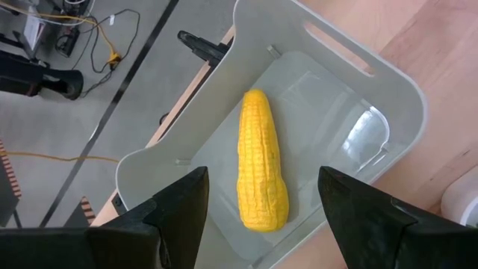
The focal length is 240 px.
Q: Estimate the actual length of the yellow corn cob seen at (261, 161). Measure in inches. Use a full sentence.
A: The span of the yellow corn cob seen at (261, 161) along its longest direction is 4.8 in.
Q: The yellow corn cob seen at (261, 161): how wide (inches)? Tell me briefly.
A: The yellow corn cob seen at (261, 161) measures 1.4 in across.
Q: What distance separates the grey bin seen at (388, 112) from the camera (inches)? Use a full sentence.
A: The image puts the grey bin seen at (388, 112) at a depth of 6.7 in.
